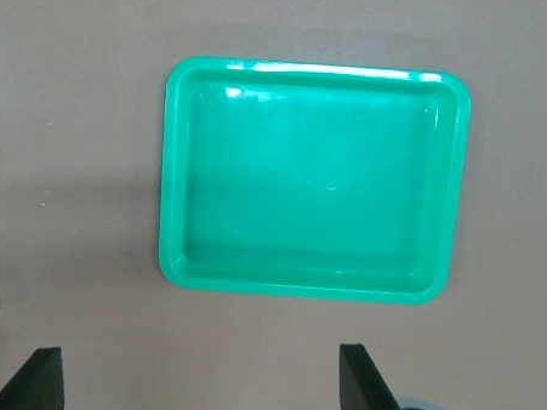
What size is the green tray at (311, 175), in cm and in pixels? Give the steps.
Real size: about 33.1 cm
Opposite edges: (163, 170), (458, 190)
Apparent size = sqrt((458 - 163)^2 + (190 - 170)^2) = 296 px
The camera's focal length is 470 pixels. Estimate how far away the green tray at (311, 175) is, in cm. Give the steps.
Distance from the camera = focal length * real size / apparent size = 470 * 33.1 / 296 = 52.6 cm
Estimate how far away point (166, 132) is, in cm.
52.8
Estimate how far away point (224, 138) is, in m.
0.547
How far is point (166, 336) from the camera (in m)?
0.585
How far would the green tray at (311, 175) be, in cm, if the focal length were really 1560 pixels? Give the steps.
Distance from the camera = focal length * real size / apparent size = 1560 * 33.1 / 296 = 174.4 cm
